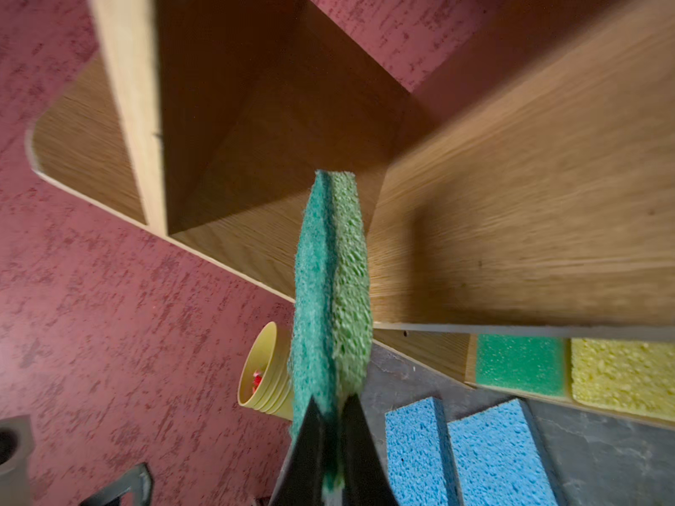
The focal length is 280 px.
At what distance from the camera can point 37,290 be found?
0.447 m

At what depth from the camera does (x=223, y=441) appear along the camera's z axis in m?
0.552

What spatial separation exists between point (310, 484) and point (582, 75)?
19.4 cm

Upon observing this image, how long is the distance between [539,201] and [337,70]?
0.740ft

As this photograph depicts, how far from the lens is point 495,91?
7.52 inches

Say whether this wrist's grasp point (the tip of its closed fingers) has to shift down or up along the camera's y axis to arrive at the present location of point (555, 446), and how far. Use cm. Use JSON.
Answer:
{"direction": "down", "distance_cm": 9.2}

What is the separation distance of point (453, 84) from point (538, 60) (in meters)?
0.084

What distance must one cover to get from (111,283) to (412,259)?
54.5 centimetres

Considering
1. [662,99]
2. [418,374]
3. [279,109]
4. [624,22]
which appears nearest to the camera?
[662,99]

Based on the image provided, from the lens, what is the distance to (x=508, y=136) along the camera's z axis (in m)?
0.163

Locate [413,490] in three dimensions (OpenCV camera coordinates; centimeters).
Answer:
(7.6, 22.4, 29.5)

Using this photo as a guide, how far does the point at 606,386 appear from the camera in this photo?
0.631ft

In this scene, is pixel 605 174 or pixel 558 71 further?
pixel 558 71

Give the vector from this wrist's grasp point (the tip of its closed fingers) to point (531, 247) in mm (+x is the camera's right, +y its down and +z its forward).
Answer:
(87, -51, 29)

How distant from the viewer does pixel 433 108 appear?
25.8cm

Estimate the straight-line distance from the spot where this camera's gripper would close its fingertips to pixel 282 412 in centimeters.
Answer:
35.4

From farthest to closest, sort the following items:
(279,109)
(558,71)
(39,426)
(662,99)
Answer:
1. (39,426)
2. (279,109)
3. (558,71)
4. (662,99)

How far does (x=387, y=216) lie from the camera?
246mm

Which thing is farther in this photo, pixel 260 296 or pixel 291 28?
pixel 260 296

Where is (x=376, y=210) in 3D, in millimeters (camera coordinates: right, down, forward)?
(36, -38, 270)

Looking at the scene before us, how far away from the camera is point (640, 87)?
0.115 meters

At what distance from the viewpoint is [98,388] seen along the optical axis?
0.472m

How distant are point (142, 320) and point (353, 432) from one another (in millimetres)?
569

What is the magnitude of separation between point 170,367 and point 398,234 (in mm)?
515

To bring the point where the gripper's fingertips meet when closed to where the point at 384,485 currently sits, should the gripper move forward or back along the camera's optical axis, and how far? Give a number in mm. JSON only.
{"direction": "back", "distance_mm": 34}

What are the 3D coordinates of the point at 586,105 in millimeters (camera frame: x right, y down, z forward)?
(112, -62, 131)

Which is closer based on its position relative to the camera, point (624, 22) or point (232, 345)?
point (624, 22)
